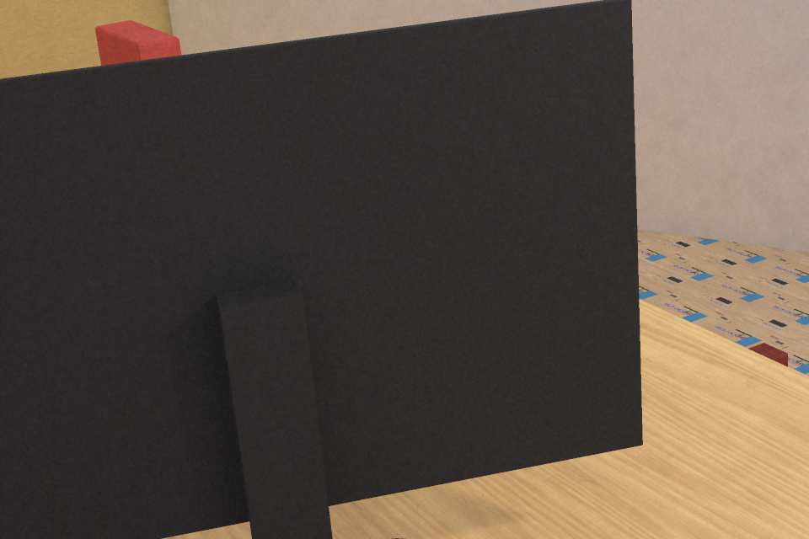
| distance from camera to the surface at (431, 149) (millimeters) | 901 |
| measured depth of the surface at (500, 477) (millimeters) | 1194 |
| viewer distance to the surface at (8, 110) (millimeters) | 830 |
| closest between the surface at (643, 373) and the surface at (275, 479) | surface at (275, 479) |
| estimated depth of the surface at (427, 164) (millimeters) | 904 |
| the surface at (745, 157) depth estimate (millimeters) | 3970 |
